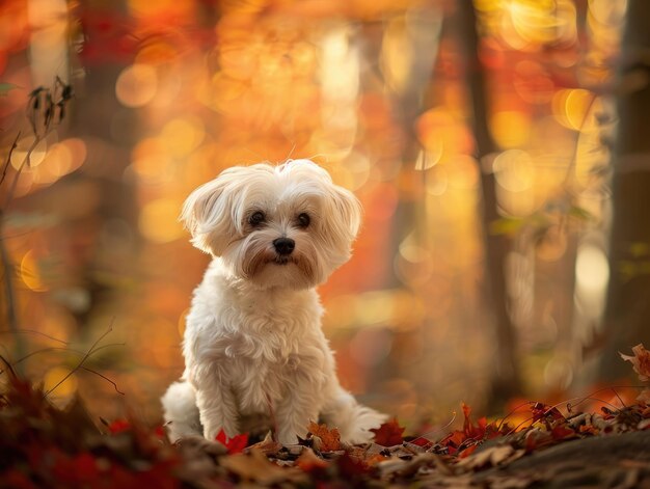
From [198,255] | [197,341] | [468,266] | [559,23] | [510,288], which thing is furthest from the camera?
[468,266]

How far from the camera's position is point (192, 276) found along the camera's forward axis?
1435 centimetres

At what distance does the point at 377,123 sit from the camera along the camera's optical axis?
12.4 meters

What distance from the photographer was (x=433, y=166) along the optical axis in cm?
1297

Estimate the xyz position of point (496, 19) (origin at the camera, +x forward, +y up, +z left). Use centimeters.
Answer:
(891, 265, -202)

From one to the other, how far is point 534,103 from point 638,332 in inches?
271

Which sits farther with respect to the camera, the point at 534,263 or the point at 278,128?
the point at 534,263

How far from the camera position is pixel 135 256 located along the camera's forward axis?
13617mm

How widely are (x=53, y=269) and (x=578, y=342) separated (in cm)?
478

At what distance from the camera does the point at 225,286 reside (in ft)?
13.0

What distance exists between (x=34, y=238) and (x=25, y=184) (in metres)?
1.11

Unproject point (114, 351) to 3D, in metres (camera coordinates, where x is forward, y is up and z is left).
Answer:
(5.75, -0.81, 1.60)

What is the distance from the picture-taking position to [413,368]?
13953 millimetres

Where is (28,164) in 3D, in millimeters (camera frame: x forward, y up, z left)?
(4070, 429, 1592)

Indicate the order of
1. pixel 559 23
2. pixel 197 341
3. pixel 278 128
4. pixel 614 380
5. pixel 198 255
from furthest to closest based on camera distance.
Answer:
pixel 198 255 > pixel 278 128 > pixel 559 23 > pixel 614 380 > pixel 197 341

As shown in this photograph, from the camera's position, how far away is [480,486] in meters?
2.56

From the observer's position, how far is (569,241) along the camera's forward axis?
45.8 ft

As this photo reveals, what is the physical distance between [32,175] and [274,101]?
155 inches

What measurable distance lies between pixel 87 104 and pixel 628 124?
286 inches

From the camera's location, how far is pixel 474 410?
21.6 feet

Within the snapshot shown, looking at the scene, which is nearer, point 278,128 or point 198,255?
point 278,128

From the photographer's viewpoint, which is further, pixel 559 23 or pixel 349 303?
pixel 349 303

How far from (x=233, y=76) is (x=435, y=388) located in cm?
556
